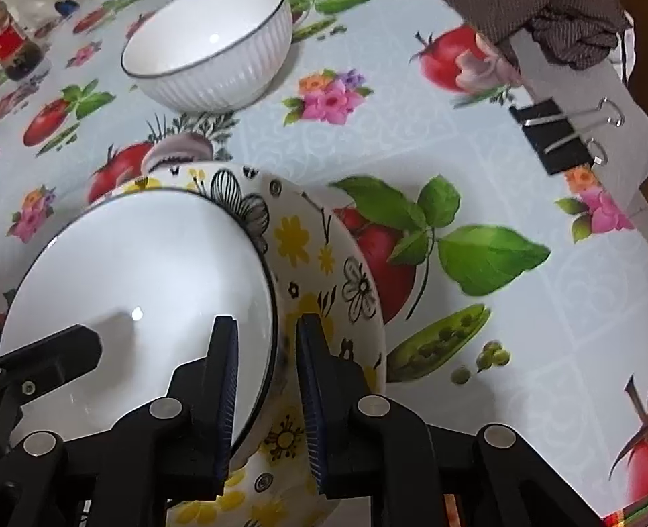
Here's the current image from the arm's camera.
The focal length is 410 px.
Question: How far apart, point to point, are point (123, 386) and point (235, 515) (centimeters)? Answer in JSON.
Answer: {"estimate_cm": 7.2}

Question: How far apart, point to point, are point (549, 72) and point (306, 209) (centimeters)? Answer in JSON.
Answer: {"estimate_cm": 52.0}

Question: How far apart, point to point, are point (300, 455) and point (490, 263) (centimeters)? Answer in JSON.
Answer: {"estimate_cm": 11.3}

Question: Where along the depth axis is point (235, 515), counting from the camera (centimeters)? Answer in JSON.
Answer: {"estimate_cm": 12.9}

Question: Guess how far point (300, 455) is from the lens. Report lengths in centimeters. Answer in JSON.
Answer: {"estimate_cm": 14.2}

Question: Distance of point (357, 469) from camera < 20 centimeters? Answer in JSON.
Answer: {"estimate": true}

